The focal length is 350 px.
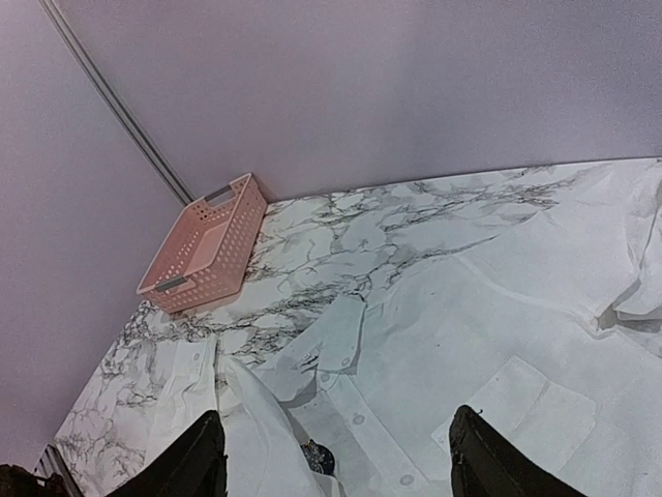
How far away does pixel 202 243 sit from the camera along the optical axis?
0.798 metres

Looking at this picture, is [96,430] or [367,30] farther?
[96,430]

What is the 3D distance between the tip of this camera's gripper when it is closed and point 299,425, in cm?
28.7

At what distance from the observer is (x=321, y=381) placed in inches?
14.67

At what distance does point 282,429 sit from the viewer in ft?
0.895

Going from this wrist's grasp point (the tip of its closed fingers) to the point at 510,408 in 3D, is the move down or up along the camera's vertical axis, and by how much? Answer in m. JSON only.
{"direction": "down", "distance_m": 0.088}

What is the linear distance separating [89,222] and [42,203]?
12.5 cm

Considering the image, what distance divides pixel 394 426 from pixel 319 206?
1.484ft

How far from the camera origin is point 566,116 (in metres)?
0.393

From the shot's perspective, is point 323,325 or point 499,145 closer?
point 323,325

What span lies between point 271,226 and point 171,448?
64.6 centimetres

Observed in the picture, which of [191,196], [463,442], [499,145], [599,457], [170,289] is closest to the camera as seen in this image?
[463,442]

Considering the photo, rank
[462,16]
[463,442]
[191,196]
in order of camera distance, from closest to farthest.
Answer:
[463,442], [462,16], [191,196]

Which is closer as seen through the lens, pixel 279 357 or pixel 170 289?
pixel 279 357

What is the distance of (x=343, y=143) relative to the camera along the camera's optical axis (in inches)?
23.46

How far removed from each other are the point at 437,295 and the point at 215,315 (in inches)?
14.75

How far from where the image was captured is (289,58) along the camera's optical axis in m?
0.505

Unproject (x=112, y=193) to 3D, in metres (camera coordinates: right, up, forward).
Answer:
(-0.534, 0.130, 0.736)

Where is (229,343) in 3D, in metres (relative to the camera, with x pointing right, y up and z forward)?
(-0.156, -0.145, 0.504)

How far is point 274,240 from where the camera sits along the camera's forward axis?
65.5 centimetres

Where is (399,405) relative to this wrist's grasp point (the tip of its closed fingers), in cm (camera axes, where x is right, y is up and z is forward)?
(6.4, -10.1, 22.1)

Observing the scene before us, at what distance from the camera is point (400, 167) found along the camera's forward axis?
0.585 m

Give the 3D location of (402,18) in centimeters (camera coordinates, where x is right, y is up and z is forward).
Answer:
(9.3, 30.2, 39.4)

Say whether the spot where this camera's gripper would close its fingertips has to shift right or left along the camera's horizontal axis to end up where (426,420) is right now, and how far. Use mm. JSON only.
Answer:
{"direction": "right", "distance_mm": 85}

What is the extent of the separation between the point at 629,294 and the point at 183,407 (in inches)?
22.30

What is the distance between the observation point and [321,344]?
1.365 feet

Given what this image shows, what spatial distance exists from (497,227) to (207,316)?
48.2 cm
